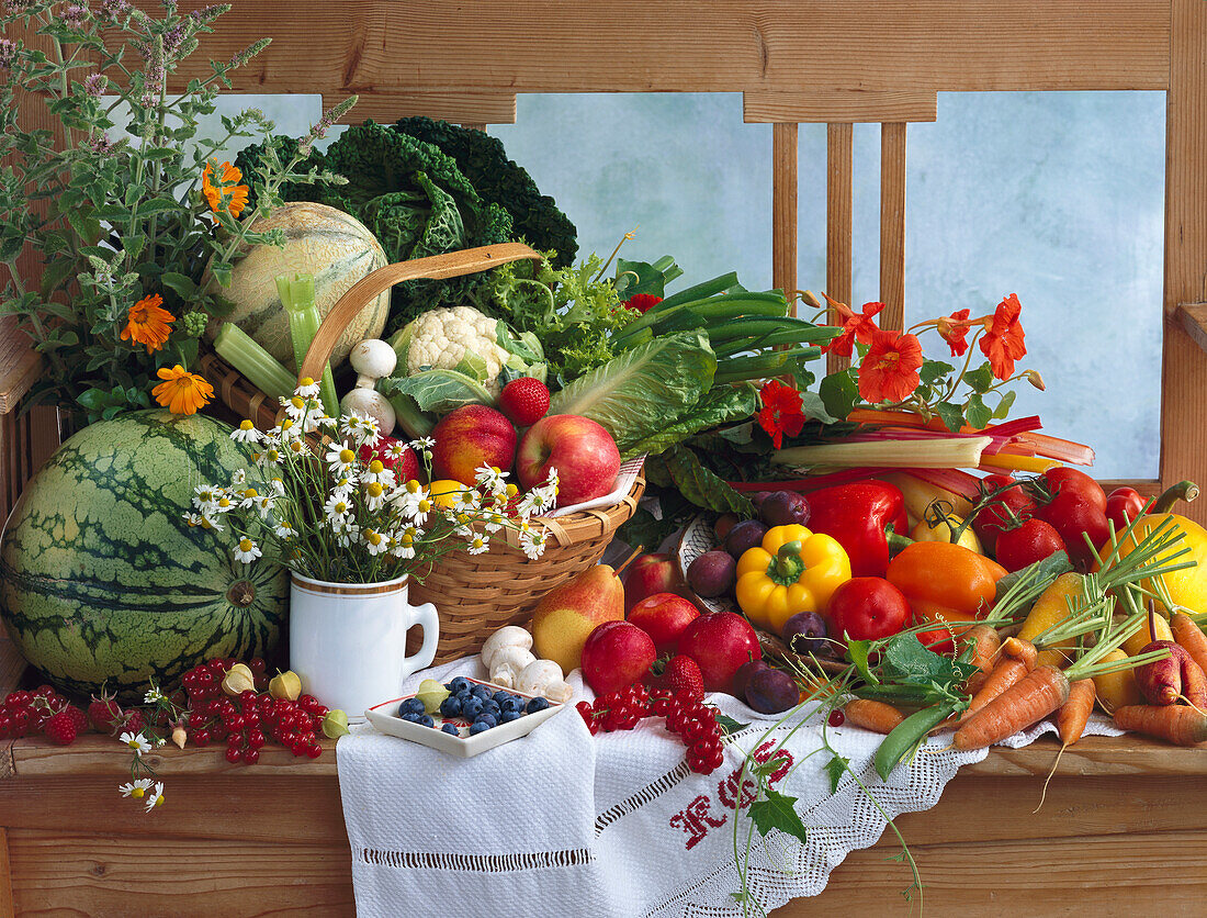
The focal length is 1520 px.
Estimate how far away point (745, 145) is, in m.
1.674
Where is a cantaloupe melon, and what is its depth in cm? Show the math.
Position in the image: (311, 255)
Edges: (213, 331), (373, 236)
Apparent size = sqrt((373 - 213)**2 + (331 - 236)**2) = 186 px
Actual size ~ 15.2 cm
Distance = focal length * actual size / apparent size = 1520 * 15.2 / 186 = 124.2 cm
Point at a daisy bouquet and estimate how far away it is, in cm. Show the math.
Position in the image: (359, 503)
Edges: (200, 488), (543, 532)
Apparent size = sqrt((543 - 200)**2 + (532 - 488)**2) = 346 px
Actual size ~ 24.8 cm
Distance = focal length * actual size / apparent size = 1520 * 24.8 / 346 = 108.9 cm
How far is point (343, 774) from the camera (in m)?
1.048
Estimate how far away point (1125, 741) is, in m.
1.079
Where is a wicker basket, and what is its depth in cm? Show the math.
Position in the image: (458, 572)
Edges: (338, 301), (533, 605)
Apparent size = sqrt((533 - 338)**2 + (605 - 301)**2) = 361 px
Actual size ~ 27.9 cm
Distance = focal length * actual size / apparent size = 1520 * 27.9 / 361 = 117.5 cm
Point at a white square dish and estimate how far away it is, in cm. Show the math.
Position in the image: (463, 739)
Edges: (370, 723), (565, 705)
Apparent size = sqrt((565 - 370)**2 + (723 - 705)**2) = 196 px
Actual size ~ 13.6 cm
Distance = focal length * actual size / apparent size = 1520 * 13.6 / 196 = 105.5 cm
